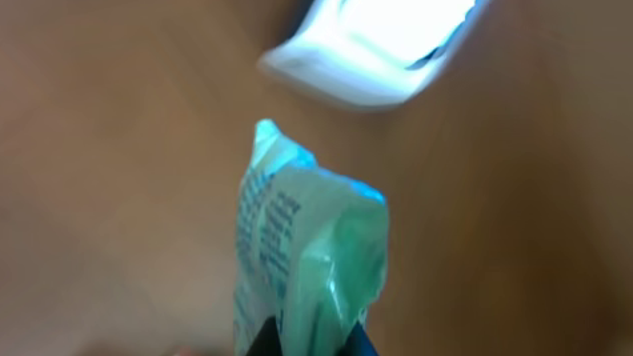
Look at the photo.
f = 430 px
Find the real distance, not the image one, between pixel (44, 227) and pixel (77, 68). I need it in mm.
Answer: 88 millimeters.
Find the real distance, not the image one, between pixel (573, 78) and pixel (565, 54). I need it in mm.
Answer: 27 millimeters.
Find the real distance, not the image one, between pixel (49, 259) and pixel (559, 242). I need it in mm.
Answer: 524 millimeters.
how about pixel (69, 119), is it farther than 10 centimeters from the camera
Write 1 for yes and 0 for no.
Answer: 1
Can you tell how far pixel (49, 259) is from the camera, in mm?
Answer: 240 millimeters.
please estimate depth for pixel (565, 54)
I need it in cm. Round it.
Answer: 40 centimeters.
